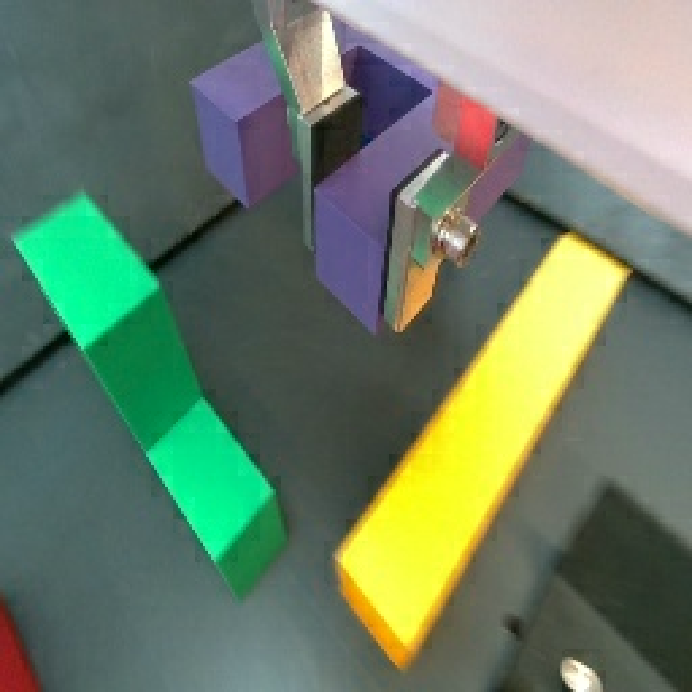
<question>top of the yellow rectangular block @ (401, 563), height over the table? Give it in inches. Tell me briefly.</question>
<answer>It reaches 1.5 inches.</answer>
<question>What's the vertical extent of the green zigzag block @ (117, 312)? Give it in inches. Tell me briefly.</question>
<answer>Its top is 3.9 inches up.</answer>
